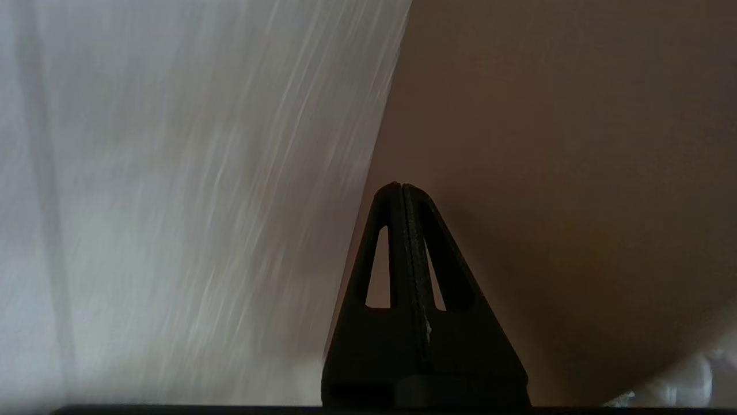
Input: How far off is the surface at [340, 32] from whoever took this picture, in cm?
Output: Estimated at 14.1 centimetres.
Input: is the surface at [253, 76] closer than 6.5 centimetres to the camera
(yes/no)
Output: no
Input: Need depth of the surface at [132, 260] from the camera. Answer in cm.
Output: It's about 17.3 centimetres away.
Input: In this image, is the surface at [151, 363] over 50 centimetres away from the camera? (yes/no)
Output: no
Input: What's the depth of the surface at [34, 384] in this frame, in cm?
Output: The depth is 20.2 centimetres.
